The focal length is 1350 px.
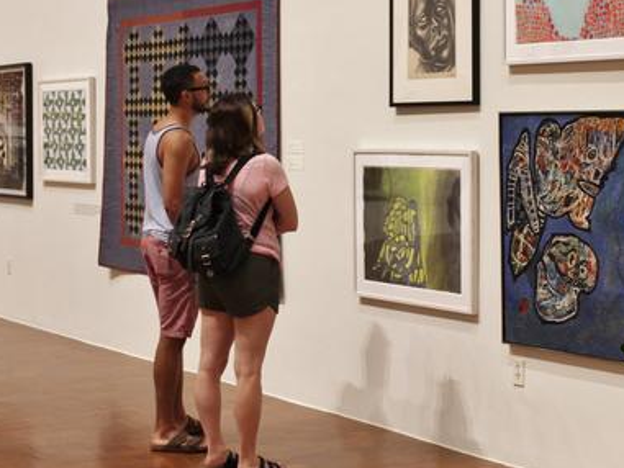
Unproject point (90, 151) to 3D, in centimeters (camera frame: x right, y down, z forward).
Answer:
(-172, -65, 1058)

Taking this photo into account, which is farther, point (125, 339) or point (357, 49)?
point (125, 339)

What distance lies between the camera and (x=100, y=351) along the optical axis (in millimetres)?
10276

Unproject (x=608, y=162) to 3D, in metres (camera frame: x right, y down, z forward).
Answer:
(1.32, -0.32, 5.96)

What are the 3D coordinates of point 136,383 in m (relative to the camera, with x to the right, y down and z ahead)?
(-1.14, 0.97, 8.91)

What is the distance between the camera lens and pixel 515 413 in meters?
6.63

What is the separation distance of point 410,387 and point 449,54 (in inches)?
71.1

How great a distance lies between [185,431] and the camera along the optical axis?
23.4 ft

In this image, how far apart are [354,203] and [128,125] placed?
115 inches

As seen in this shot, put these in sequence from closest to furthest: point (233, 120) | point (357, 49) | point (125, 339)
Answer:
point (233, 120), point (357, 49), point (125, 339)

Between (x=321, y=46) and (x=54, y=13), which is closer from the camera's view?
(x=321, y=46)

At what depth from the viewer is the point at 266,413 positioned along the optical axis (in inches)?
315

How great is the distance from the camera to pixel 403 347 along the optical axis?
291 inches

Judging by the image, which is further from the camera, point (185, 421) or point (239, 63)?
point (239, 63)

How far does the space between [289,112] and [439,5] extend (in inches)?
63.5

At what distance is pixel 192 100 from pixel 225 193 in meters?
0.95

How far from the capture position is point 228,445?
711cm

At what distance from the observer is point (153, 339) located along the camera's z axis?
32.3ft

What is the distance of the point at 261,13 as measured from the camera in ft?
27.7

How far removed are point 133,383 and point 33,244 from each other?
3153 millimetres

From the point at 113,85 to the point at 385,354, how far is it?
3.72m

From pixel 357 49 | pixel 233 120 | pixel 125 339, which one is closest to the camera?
pixel 233 120

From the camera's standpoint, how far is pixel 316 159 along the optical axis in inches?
318
